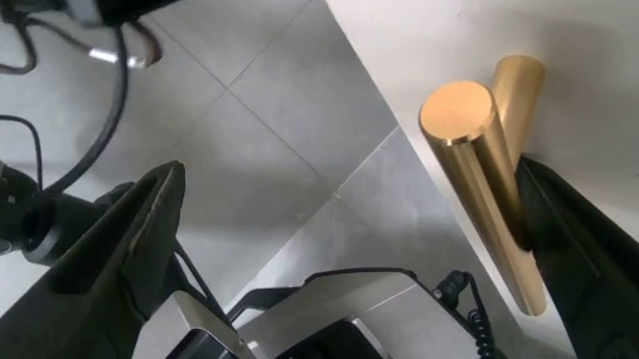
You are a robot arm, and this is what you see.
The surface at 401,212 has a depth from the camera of 83.5 cm.
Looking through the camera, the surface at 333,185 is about 90.7 cm away.
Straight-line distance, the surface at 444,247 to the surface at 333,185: 27.0 cm.
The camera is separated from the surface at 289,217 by 90.7 cm.
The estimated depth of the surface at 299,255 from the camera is 94.1 cm.
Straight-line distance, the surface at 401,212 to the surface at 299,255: 25.9 cm.
